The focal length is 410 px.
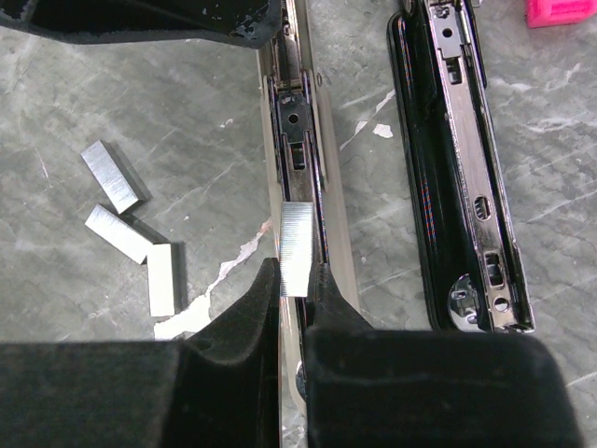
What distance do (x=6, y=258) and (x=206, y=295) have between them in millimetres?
105

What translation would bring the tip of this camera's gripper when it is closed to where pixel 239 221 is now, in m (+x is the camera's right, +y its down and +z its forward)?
(-0.030, -0.019, 0.044)

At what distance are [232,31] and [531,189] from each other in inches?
5.62

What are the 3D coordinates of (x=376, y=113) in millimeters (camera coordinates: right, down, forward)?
(37, -52, 187)

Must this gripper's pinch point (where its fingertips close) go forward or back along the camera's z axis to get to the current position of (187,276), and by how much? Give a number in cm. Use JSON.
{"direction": "forward", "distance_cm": 4.7}

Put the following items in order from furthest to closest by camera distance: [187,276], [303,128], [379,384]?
[187,276]
[303,128]
[379,384]

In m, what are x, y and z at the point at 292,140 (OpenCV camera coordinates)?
(-0.002, -0.034, 0.165)

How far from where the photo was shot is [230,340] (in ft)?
0.262

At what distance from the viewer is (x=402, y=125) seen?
0.594ft

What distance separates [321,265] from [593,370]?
135 mm

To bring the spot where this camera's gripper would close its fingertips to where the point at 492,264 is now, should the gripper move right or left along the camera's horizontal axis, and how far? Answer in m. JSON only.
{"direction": "right", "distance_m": 0.072}

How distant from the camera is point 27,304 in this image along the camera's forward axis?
20.6cm

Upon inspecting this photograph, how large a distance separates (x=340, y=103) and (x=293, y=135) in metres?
0.039

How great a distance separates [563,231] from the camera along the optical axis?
0.572ft

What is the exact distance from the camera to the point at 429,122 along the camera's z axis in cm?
16.9

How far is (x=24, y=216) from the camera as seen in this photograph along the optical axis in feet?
0.682

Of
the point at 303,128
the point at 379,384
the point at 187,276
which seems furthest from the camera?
the point at 187,276

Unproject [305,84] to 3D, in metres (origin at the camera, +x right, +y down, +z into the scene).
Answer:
(0.003, -0.058, 0.167)

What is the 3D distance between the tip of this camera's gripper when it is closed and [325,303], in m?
0.049

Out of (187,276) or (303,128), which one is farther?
(187,276)

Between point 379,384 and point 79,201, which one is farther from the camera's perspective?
point 79,201

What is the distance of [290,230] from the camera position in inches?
6.01

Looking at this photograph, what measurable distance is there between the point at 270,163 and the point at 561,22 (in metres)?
0.145

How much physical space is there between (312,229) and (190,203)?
0.074 metres

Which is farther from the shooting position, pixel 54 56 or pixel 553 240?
pixel 54 56

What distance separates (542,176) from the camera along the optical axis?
0.176m

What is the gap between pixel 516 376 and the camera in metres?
0.031
